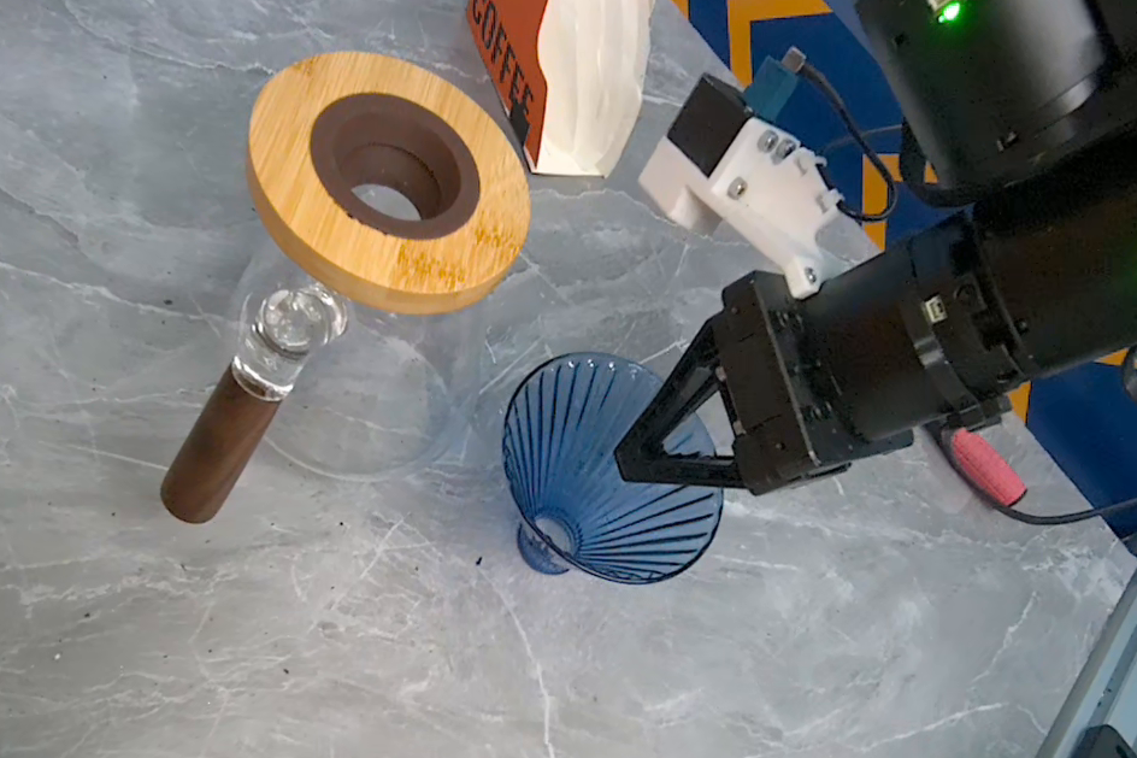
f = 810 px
The scene depth at the wooden disc at (355, 117) is 28.4 centimetres.
The real width of the wooden disc at (355, 117) is roughly 9.7 centimetres.
